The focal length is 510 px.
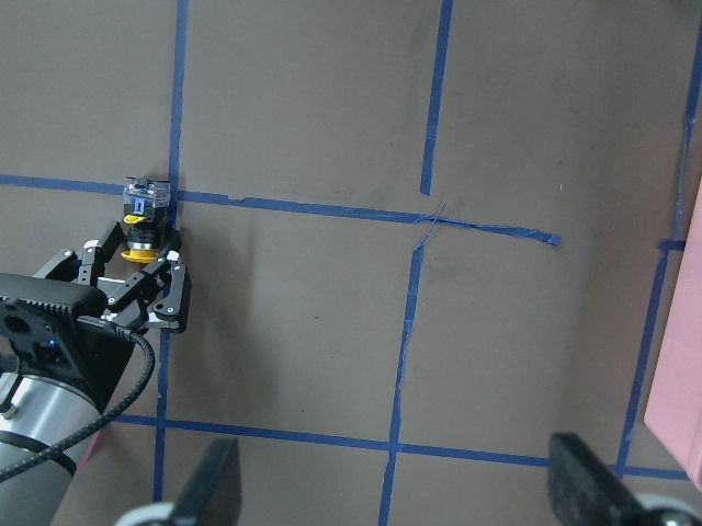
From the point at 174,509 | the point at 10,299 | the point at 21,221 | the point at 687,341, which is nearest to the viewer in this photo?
the point at 174,509

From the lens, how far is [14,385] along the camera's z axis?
33.9 centimetres

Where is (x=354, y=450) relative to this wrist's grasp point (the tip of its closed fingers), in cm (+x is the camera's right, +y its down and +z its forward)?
(-1.0, 13.6, 36.8)

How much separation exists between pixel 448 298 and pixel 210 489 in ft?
1.328

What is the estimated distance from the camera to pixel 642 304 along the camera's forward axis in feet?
1.632

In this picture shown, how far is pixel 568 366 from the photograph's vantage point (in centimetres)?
50.9

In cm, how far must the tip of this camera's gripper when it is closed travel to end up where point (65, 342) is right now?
26.8

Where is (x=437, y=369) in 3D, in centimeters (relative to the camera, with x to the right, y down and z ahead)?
(8.5, 10.6, 51.3)

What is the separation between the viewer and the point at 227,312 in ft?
1.674

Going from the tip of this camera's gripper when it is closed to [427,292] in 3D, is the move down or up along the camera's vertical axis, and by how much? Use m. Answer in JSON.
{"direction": "up", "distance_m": 0.031}

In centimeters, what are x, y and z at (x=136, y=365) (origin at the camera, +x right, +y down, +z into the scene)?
(-22.1, 10.3, 52.2)

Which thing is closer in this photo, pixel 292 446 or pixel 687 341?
pixel 687 341

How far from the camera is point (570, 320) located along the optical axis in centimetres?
50.2

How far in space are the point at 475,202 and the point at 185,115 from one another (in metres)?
0.287

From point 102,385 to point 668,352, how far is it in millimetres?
499

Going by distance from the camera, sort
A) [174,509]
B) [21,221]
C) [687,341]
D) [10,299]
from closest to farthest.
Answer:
[174,509] < [10,299] < [687,341] < [21,221]

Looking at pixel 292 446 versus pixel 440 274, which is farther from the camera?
pixel 292 446

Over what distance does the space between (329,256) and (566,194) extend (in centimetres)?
23.4

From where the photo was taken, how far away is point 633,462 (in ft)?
1.715

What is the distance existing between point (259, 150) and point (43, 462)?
30.6 centimetres

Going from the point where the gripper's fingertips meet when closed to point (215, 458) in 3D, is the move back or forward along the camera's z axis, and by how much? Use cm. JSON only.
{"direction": "back", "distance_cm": 2.8}

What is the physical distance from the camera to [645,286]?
0.495m

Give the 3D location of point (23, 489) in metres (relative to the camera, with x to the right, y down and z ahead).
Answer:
(-0.200, 0.137, 0.308)

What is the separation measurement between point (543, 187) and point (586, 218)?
0.168ft

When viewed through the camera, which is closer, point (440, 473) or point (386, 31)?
point (386, 31)

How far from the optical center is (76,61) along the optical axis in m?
0.477

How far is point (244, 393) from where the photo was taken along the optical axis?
1.715 feet
